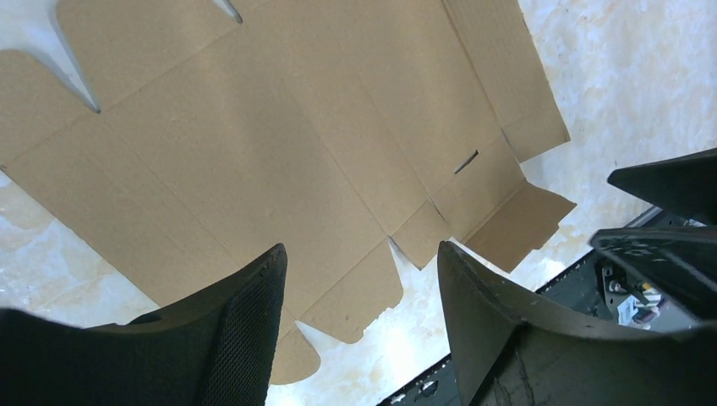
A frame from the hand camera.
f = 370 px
Give me the depth of pixel <446, 367>. Answer in inches. Number only.
=> 13.2
Give me the depth of pixel <393, 103>. Answer in inches. Number only.
=> 10.7
Give me the depth of pixel <64, 99>. Answer in inches. Number only.
=> 7.2
